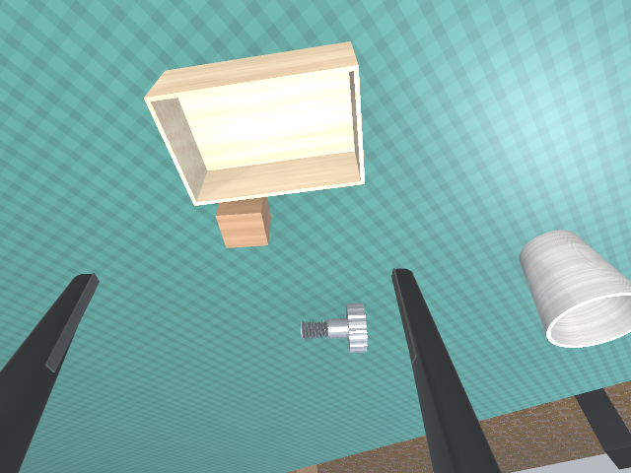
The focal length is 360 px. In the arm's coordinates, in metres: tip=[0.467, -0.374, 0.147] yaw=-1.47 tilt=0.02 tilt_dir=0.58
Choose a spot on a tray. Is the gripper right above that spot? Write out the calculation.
Tray: at (263, 123)
Going straight down, the gripper lands at: (270, 114)
Error right in the picture ≈ -0.005 m
Error up in the picture ≈ -0.006 m
Picture right, in the arm's axes = (cos(yaw), sin(yaw)) = (cos(-1.47), sin(-1.47)) = (0.101, -0.995)
Picture up, in the arm's axes = (-sin(yaw), cos(yaw)) = (0.995, 0.101)
Move = error right × picture right + error up × picture up = -0.005 × (0.101, -0.995) + (-0.006) × (0.995, 0.101) = (-0.006, 0.004) m
Target = tip + move = (0.467, -0.374) + (-0.006, 0.004) = (0.461, -0.370) m
Length of the move = √((-0.006)² + 0.004²) = 0.007 m
Lined up (within 0.02 m)? 0.007 < 0.02, so yes
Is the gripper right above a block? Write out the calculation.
Block: at (245, 222)
Going straight down, the gripper lands at: (270, 114)
Error right in the picture ≈ -0.020 m
Error up in the picture ≈ -0.065 m
Picture right, in the arm's axes = (cos(yaw), sin(yaw)) = (cos(-1.47), sin(-1.47)) = (0.101, -0.995)
Picture up, in the arm's axes = (-sin(yaw), cos(yaw)) = (0.995, 0.101)
Move = error right × picture right + error up × picture up = -0.020 × (0.101, -0.995) + (-0.065) × (0.995, 0.101) = (-0.067, 0.013) m
Target = tip + move = (0.467, -0.374) + (-0.067, 0.013) = (0.400, -0.361) m
Length of the move = √((-0.067)² + 0.013²) = 0.068 m
Lined up (within 0.02 m)? 0.068 ≥ 0.02, so no
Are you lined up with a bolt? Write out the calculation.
Bolt: at (341, 328)
Going straight down, the gripper lands at: (270, 114)
Error right in the picture ≈ 0.058 m
Error up in the picture ≈ -0.208 m
Picture right, in the arm's axes = (cos(yaw), sin(yaw)) = (cos(-1.47), sin(-1.47)) = (0.101, -0.995)
Picture up, in the arm's axes = (-sin(yaw), cos(yaw)) = (0.995, 0.101)
Move = error right × picture right + error up × picture up = 0.058 × (0.101, -0.995) + (-0.208) × (0.995, 0.101) = (-0.201, -0.079) m
Target = tip + move = (0.467, -0.374) + (-0.201, -0.079) = (0.266, -0.453) m
Length of the move = √((-0.201)² + (-0.079)²) = 0.216 m
Lined up (within 0.02 m)? 0.216 ≥ 0.02, so no
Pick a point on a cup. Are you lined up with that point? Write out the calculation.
Cup: at (572, 285)
Going straight down, the gripper lands at: (270, 114)
Error right in the picture ≈ 0.222 m
Error up in the picture ≈ -0.105 m
Picture right, in the arm's axes = (cos(yaw), sin(yaw)) = (cos(-1.47), sin(-1.47)) = (0.101, -0.995)
Picture up, in the arm's axes = (-sin(yaw), cos(yaw)) = (0.995, 0.101)
Move = error right × picture right + error up × picture up = 0.222 × (0.101, -0.995) + (-0.105) × (0.995, 0.101) = (-0.082, -0.231) m
Target = tip + move = (0.467, -0.374) + (-0.082, -0.231) = (0.385, -0.605) m
Length of the move = √((-0.082)² + (-0.231)²) = 0.245 m
Lined up (within 0.02 m)? 0.245 ≥ 0.02, so no
